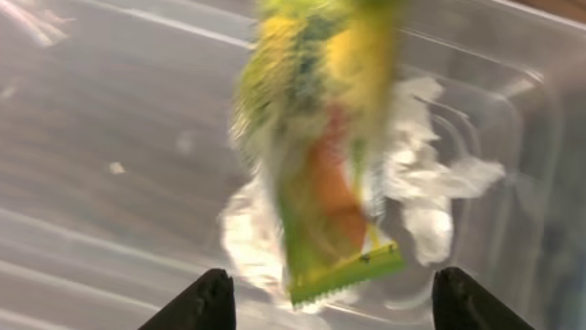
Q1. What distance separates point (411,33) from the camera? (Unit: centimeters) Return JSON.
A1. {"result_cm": 24}

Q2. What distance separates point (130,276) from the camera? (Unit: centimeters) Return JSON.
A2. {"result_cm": 23}

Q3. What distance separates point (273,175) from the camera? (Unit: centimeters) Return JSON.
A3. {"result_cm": 18}

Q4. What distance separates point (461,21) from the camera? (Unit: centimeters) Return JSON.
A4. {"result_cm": 24}

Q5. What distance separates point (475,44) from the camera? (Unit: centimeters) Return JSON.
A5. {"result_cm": 23}

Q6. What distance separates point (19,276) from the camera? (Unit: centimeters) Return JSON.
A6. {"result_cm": 23}

